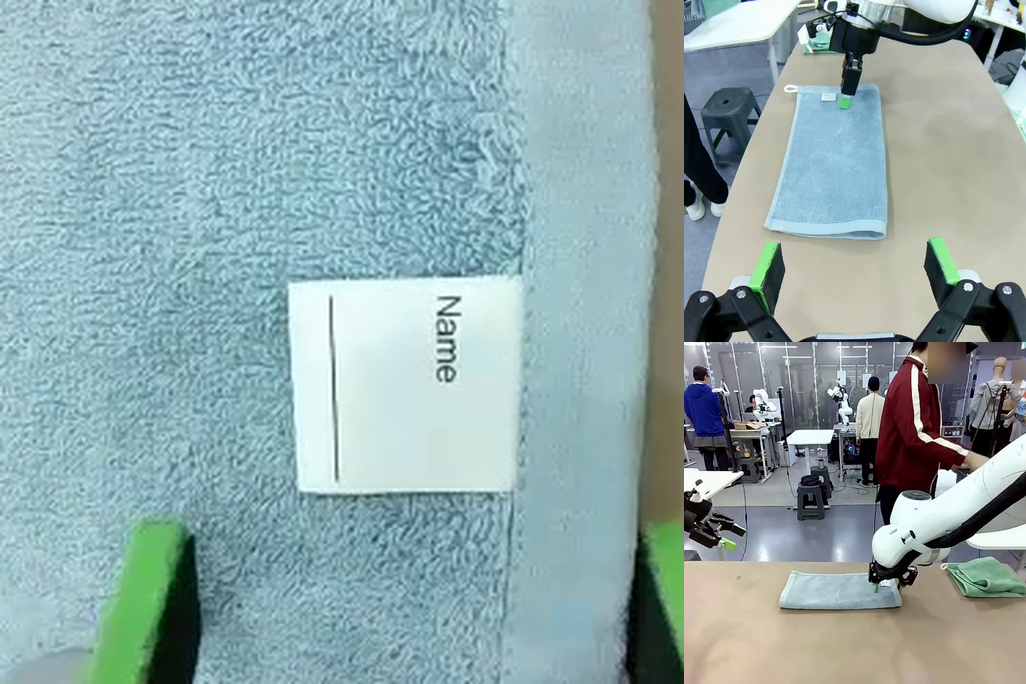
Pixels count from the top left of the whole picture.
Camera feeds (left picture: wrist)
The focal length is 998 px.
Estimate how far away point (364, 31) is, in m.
0.14
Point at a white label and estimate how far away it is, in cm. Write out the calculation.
Position in the image: (405, 383)
Opposite edges: (295, 384), (520, 384)
Size in pixels = 520 - 295 = 225 px
Actual size ≈ 3.3 cm
Depth = focal length × actual size / size in pixels = 998 × 3.3 / 225 = 14.6 cm
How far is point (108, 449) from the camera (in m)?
0.16
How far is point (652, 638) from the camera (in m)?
0.12
